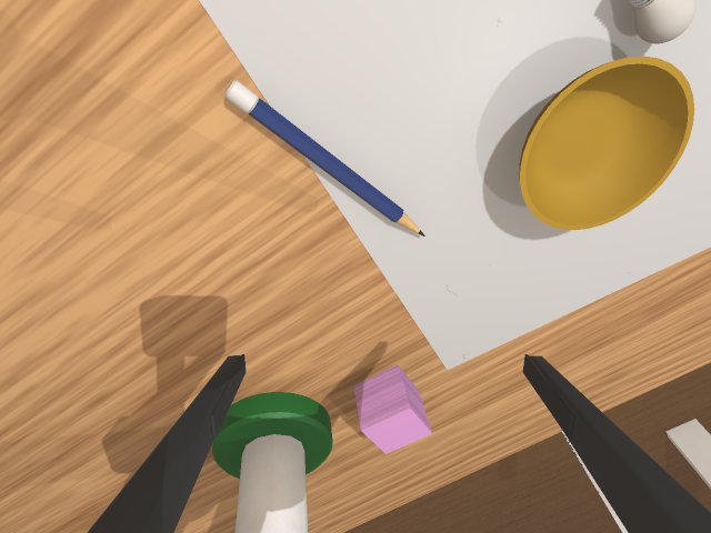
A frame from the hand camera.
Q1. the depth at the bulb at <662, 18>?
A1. ~7.0 in

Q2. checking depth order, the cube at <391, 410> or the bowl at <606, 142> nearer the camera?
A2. the bowl

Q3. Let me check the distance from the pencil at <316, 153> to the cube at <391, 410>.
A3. ~7.0 in

